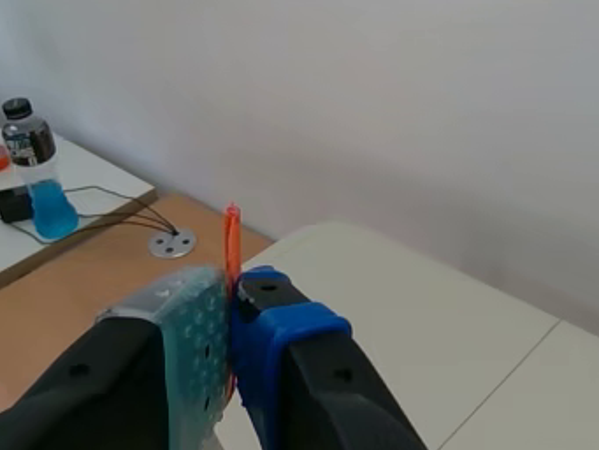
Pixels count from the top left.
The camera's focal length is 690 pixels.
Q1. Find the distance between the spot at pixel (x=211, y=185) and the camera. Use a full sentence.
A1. The image puts the spot at pixel (x=211, y=185) at a depth of 1126 millimeters.

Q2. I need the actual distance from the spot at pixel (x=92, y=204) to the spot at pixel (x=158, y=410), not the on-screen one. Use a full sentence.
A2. The spot at pixel (x=158, y=410) lies at a distance from the spot at pixel (x=92, y=204) of about 1130 millimeters.

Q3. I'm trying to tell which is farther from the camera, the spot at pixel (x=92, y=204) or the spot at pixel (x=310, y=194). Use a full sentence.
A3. In this photo, of the spot at pixel (x=92, y=204) and the spot at pixel (x=310, y=194), the more distant one is the spot at pixel (x=92, y=204).

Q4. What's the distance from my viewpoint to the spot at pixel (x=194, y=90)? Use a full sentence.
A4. Seen from the camera, the spot at pixel (x=194, y=90) lies at a depth of 1030 millimeters.

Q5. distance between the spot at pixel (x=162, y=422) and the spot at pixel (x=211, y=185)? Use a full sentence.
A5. As the crow flies, the spot at pixel (x=162, y=422) to the spot at pixel (x=211, y=185) is 1036 millimeters.

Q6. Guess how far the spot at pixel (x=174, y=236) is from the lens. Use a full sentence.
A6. The image puts the spot at pixel (x=174, y=236) at a depth of 1101 millimeters.

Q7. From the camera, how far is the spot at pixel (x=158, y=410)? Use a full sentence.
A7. From the viewpoint of this photo, the spot at pixel (x=158, y=410) is 100 millimeters away.

